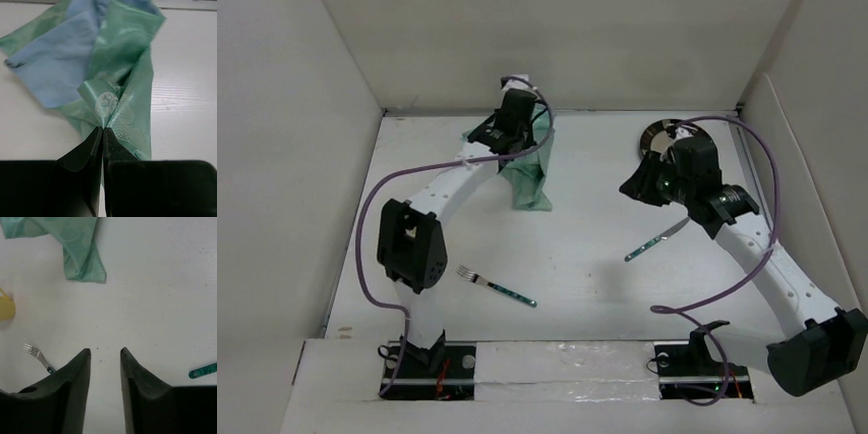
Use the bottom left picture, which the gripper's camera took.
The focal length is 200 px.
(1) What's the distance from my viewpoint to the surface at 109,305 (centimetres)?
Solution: ~39.9 centimetres
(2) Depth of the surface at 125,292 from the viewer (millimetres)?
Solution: ~379 millimetres
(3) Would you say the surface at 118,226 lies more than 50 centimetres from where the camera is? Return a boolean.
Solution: False
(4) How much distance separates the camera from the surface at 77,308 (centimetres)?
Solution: ~44.5 centimetres
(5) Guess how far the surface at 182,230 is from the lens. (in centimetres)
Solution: ~31.8 centimetres
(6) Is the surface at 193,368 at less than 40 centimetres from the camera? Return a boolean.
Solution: True
